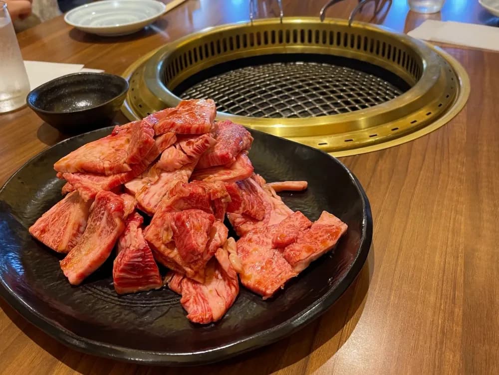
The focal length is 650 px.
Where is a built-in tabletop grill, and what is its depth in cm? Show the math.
Position in the image: (309, 82)
Endpoints: (129, 70), (468, 92)
Size in the image = √((468 - 129)² + (92 - 70)²) = 340 px
True size ≈ 39.4 cm
Distance from the camera = focal length · true size / size in the image = 650 · 39.4 / 340 = 75.3 cm
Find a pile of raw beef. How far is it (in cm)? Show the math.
Position in the image: (181, 212)
Endpoints: (64, 189), (334, 242)
Size in the image = √((334 - 64)² + (242 - 189)²) = 275 px
True size ≈ 20.6 cm
Distance from the camera = focal length · true size / size in the image = 650 · 20.6 / 275 = 48.7 cm
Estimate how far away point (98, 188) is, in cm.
49.7
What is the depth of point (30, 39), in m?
0.88
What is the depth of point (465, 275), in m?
0.48
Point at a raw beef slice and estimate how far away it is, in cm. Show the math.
Position in the image: (95, 238)
Endpoints: (71, 283), (118, 196)
Size in the image = √((118 - 71)² + (283 - 196)²) = 99 px
True size ≈ 7.3 cm
Distance from the camera = focal length · true size / size in the image = 650 · 7.3 / 99 = 47.9 cm
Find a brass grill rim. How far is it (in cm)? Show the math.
Position in the image: (318, 125)
Endpoints: (130, 82), (465, 102)
Size in the image = √((465 - 130)² + (102 - 82)²) = 336 px
True size ≈ 32.8 cm
Distance from the camera = focal length · true size / size in the image = 650 · 32.8 / 336 = 63.5 cm
